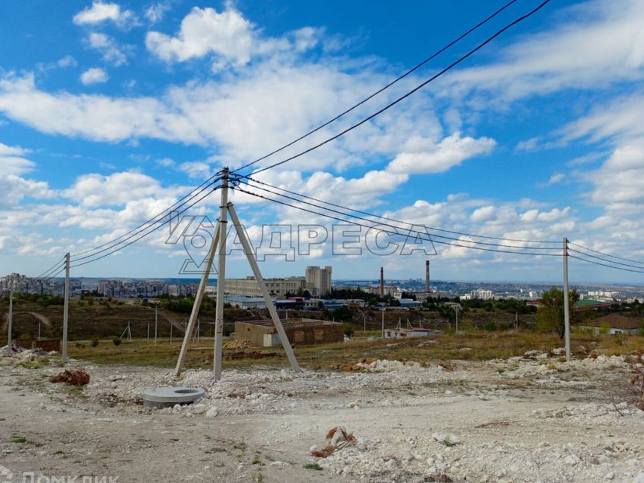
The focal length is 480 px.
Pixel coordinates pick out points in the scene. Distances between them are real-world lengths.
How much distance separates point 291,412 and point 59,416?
4.82 meters

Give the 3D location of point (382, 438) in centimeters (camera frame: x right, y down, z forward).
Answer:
(93, 306, 743)

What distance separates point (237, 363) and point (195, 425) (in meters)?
11.9

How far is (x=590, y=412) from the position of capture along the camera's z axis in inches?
361

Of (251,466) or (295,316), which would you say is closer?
(251,466)

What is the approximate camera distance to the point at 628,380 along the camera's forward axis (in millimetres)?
13988

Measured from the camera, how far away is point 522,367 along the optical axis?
17.6 meters

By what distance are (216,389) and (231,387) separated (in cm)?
39

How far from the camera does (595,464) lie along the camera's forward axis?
234 inches

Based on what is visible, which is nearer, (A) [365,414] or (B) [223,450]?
(B) [223,450]

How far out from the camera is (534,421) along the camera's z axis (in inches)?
338

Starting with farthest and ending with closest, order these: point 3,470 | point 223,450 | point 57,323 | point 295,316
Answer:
point 295,316 > point 57,323 > point 223,450 > point 3,470

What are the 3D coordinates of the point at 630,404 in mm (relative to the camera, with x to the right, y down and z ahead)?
(6296, 3346, 9874)

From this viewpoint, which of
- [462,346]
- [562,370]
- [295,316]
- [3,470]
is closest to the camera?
[3,470]

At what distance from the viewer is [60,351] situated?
3127cm

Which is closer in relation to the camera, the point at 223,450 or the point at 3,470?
the point at 3,470

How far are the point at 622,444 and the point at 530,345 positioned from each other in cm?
2123

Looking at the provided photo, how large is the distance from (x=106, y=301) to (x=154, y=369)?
6680 centimetres

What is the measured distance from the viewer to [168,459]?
6592mm

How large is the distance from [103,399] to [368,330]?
57.2m

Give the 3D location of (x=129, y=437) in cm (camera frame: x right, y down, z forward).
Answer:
(-316, 321, 780)

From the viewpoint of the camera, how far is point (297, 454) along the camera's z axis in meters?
6.99

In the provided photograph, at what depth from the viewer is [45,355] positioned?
83.6 ft
